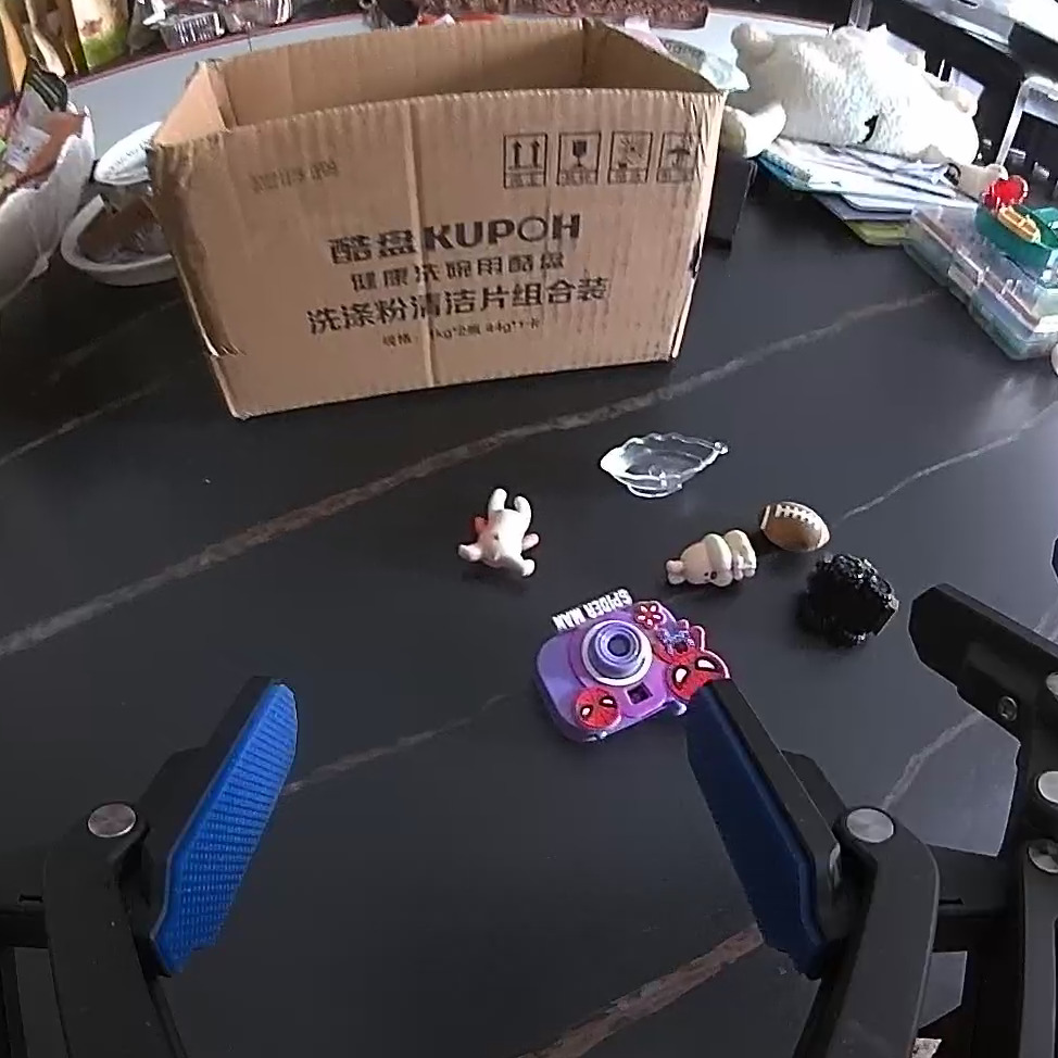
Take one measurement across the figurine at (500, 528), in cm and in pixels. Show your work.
Actual span ~ 2.8 cm
Endpoints: (473, 521), (538, 540)
Apparent span = sqrt((538 - 473)**2 + (540 - 521)**2) = 68 px
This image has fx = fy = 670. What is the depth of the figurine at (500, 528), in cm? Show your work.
Depth = focal length * actual span / apparent span = 670 * 2.8 / 68 = 27.6 cm
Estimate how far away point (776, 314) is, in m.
0.375
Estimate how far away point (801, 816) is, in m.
0.074
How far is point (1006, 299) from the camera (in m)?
0.347
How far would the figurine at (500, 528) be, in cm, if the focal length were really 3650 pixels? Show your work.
Depth = focal length * actual span / apparent span = 3650 * 2.8 / 68 = 150.3 cm
